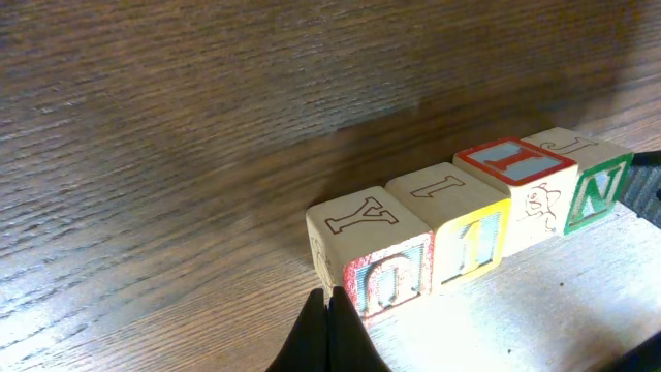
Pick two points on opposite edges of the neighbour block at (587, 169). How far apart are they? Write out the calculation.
Real size ≈ 3.6 cm
Edges: (570, 130), (607, 213)
Apparent size = √((607 − 570)² + (213 − 130)²) = 91 px
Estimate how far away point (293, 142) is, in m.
0.10
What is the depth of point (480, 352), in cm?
21.4
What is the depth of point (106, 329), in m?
0.10
